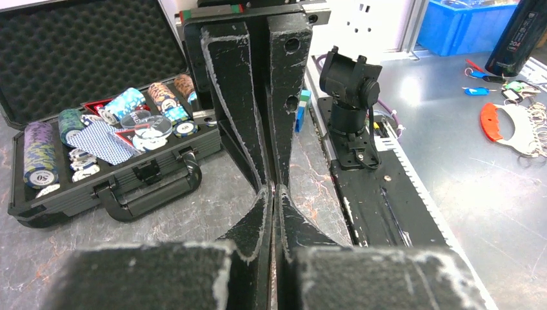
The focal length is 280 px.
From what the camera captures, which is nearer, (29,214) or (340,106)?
(29,214)

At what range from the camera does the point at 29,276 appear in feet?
1.14

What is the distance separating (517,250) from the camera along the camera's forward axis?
350 millimetres

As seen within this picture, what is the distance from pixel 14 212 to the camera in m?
0.35

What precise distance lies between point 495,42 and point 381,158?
1.765 feet

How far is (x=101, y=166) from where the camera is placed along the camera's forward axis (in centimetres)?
39.9

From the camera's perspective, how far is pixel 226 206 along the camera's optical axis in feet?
1.35

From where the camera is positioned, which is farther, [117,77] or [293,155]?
[117,77]

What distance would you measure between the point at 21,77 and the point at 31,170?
0.24m

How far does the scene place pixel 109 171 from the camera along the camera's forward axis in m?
0.39

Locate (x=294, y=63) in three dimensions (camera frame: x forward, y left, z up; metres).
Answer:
(0.141, -0.008, 0.047)

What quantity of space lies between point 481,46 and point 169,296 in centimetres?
90.6

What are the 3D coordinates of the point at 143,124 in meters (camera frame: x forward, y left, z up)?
(0.450, 0.218, 0.051)

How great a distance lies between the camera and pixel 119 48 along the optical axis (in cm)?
56.0

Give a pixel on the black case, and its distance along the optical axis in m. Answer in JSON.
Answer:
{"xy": [148, 194], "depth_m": 0.400}

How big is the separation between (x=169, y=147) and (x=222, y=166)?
0.09 m

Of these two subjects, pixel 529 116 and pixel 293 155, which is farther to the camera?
pixel 529 116

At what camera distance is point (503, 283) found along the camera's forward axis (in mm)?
324
